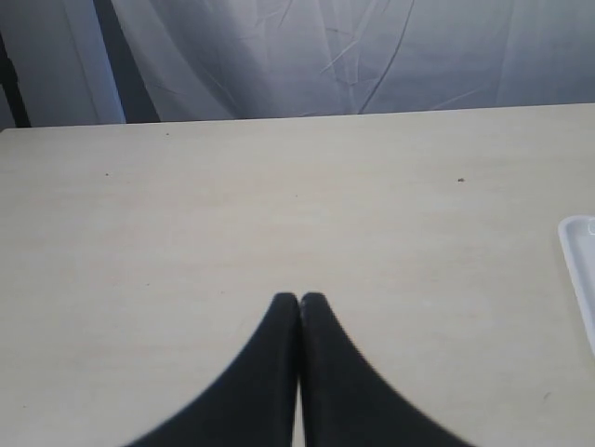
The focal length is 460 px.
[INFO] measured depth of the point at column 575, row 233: 16.2 inches
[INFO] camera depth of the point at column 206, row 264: 15.8 inches
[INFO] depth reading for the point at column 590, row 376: 11.8 inches
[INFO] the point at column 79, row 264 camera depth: 16.1 inches
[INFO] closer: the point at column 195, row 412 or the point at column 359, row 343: the point at column 195, row 412
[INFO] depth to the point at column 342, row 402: 2.8 inches
